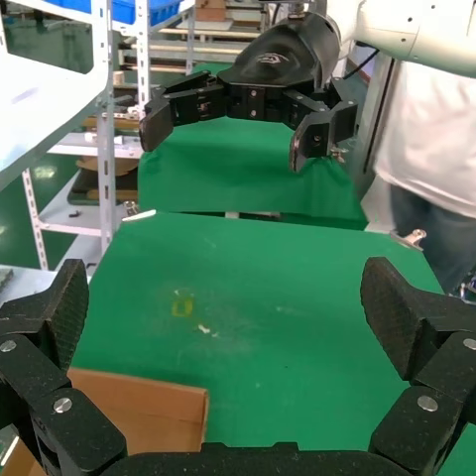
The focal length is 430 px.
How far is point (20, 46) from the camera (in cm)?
420.8
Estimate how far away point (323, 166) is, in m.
1.348
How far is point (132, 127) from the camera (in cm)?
157.1
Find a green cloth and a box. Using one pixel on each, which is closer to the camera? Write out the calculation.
Green cloth: at (217, 168), depth ≈ 134.8 cm
Box: at (156, 411), depth ≈ 49.9 cm
Comparison: 49.9 < 134.8
Closer to the camera: box
